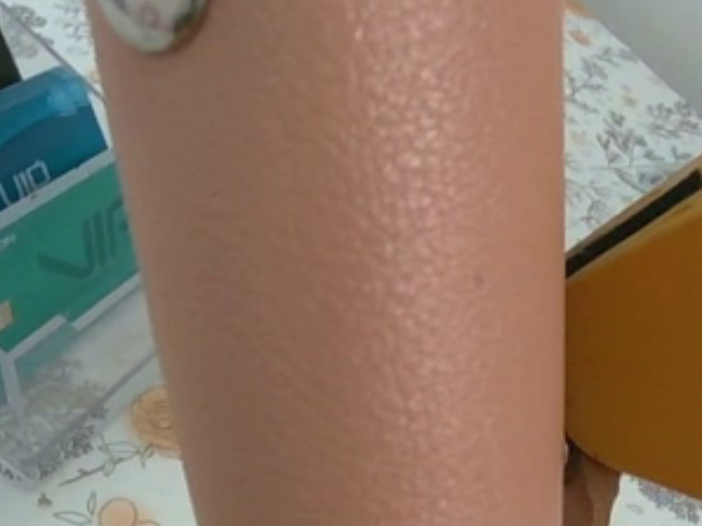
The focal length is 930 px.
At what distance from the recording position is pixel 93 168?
0.301 metres

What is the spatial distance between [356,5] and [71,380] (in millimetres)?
283

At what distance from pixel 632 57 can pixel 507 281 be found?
0.706 m

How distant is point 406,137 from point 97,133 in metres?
0.297

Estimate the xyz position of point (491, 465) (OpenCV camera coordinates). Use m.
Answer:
(0.007, 0.011, 0.047)

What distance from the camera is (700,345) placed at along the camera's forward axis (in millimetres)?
70

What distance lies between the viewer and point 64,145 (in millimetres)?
314

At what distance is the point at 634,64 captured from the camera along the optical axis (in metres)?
0.700

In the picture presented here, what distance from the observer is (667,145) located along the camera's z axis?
62.3 centimetres

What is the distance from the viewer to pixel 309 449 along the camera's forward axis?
0.047 metres

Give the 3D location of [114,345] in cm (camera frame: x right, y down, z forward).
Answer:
(-8.1, 2.9, 32.4)

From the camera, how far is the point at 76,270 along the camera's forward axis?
30.3 centimetres

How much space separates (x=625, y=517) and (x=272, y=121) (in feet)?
1.164

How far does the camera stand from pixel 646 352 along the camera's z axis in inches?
2.93

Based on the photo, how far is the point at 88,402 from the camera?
30.4cm

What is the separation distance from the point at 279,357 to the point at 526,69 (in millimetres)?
19

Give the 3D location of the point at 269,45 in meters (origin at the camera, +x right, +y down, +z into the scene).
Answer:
(-0.004, -0.010, 0.045)

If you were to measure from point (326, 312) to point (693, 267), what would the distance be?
0.119 ft
